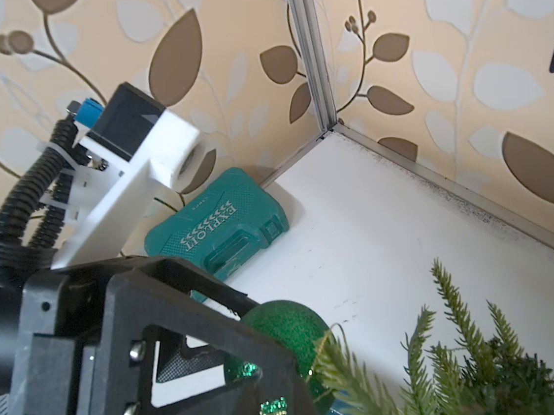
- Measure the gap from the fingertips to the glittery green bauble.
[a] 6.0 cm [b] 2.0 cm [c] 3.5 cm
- a
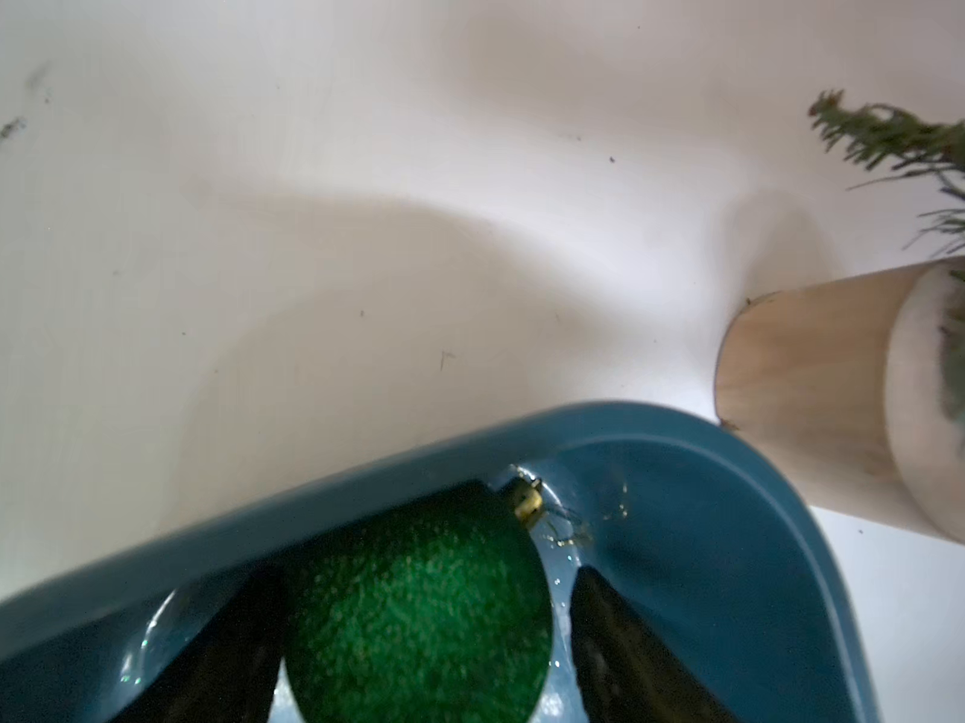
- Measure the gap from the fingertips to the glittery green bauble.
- 1.6 cm
